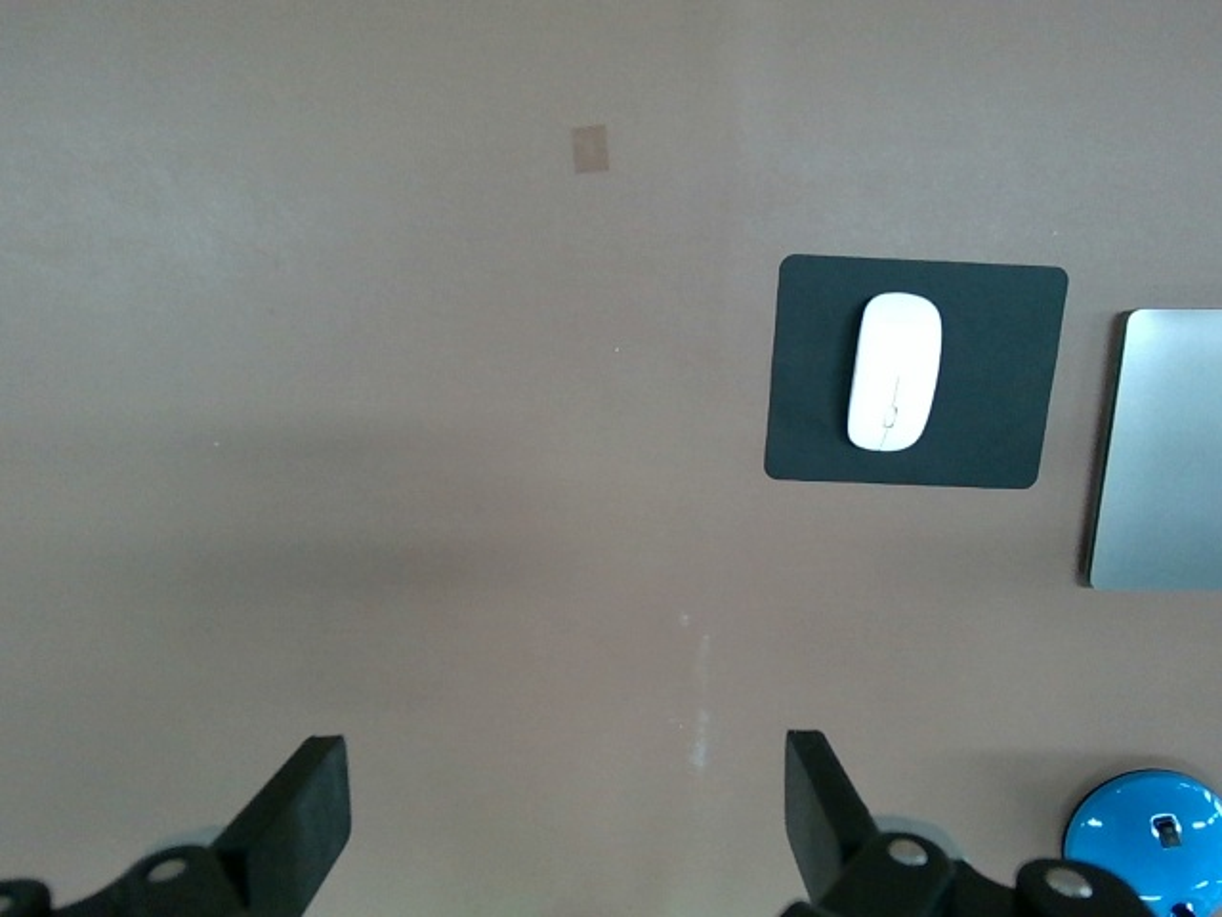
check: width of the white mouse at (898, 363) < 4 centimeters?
No.
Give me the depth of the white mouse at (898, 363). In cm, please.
~51.4 centimeters.
